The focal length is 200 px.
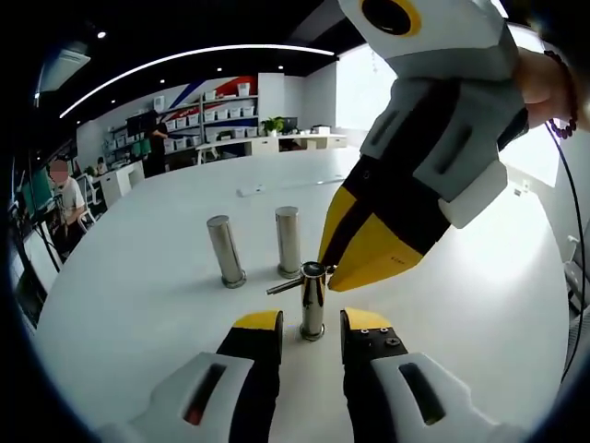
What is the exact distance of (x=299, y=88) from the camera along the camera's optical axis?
4819 mm

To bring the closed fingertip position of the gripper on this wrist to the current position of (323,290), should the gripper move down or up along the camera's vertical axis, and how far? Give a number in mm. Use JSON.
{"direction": "up", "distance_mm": 23}

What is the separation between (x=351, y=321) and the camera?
0.09 m

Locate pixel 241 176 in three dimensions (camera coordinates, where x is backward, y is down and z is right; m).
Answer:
(-0.531, -0.138, -0.187)

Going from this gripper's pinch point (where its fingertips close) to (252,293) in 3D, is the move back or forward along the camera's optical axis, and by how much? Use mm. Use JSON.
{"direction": "forward", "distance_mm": 46}

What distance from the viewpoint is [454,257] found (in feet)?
0.64

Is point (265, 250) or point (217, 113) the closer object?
point (265, 250)

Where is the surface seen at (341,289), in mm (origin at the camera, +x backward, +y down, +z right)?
(-95, 33, 18)

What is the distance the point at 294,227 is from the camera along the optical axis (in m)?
0.16

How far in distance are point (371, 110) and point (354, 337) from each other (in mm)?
3977

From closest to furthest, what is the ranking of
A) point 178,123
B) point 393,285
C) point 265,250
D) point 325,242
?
point 325,242 < point 393,285 < point 265,250 < point 178,123

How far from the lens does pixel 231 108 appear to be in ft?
14.15

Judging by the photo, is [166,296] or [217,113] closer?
[166,296]

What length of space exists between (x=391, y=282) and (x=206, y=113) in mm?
5571

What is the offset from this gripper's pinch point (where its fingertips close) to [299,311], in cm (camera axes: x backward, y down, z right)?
(-3.1, 1.1, -1.0)

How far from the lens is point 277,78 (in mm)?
4441

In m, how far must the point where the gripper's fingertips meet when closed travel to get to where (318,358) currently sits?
0.03

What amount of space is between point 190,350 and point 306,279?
0.11 m

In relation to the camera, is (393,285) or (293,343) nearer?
(293,343)

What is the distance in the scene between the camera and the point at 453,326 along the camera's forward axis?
0.374 ft

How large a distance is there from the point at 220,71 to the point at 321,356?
20.319ft

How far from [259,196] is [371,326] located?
13.40 inches

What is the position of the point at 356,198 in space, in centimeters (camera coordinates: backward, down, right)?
(-9.3, -1.3, 2.4)

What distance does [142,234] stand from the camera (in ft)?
0.80

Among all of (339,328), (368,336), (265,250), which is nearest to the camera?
(368,336)

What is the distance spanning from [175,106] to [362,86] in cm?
475.1

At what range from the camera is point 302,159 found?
75.4 cm
